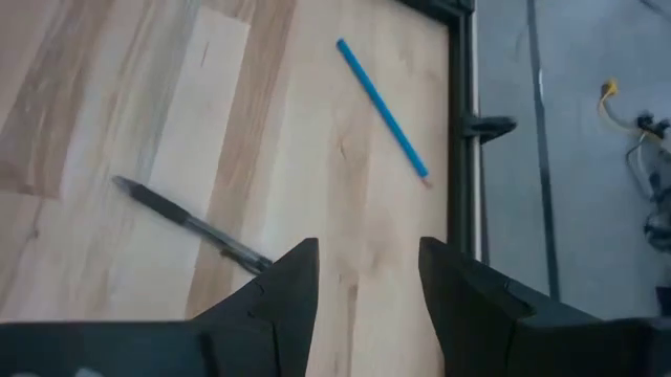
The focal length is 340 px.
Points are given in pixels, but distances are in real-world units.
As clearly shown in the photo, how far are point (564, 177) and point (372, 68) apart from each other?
197.4 centimetres

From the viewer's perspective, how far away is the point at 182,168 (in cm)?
25.4

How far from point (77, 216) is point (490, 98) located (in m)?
1.893

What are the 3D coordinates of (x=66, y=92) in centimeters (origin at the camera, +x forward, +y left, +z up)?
(23.4, 18.7, 6.7)

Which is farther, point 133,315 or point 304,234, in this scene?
point 304,234

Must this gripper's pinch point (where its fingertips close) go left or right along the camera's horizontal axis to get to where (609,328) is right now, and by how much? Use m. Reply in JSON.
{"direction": "right", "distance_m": 0.022}

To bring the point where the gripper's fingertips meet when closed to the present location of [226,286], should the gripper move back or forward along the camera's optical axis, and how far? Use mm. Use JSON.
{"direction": "forward", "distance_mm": 139}

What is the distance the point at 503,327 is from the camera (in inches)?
2.41

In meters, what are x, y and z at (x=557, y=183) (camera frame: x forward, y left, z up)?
(1.845, -1.207, 0.033)

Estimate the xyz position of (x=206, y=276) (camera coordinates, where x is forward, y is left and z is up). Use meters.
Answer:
(0.243, 0.094, -0.063)

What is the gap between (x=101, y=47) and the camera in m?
0.249

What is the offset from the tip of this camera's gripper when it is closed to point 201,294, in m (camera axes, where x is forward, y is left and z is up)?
(0.131, 0.106, -0.056)

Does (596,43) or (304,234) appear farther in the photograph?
(596,43)

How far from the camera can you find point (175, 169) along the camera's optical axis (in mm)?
252

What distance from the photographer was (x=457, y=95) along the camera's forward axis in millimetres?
380

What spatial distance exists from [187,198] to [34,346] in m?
0.229

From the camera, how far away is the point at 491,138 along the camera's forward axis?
1.308 ft

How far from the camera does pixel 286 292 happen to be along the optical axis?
6.9 centimetres

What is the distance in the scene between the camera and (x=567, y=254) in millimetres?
1746

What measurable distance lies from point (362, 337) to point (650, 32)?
387.2 cm

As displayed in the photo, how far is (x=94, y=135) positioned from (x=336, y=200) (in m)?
0.186

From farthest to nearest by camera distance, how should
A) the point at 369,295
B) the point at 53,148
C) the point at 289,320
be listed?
the point at 369,295 → the point at 53,148 → the point at 289,320

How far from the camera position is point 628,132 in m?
2.283

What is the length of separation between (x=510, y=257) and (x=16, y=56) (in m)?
1.738

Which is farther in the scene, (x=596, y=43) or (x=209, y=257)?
(x=596, y=43)

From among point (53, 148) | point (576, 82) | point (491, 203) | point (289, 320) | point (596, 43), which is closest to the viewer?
point (289, 320)

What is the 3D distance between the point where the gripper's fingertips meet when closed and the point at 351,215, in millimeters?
194
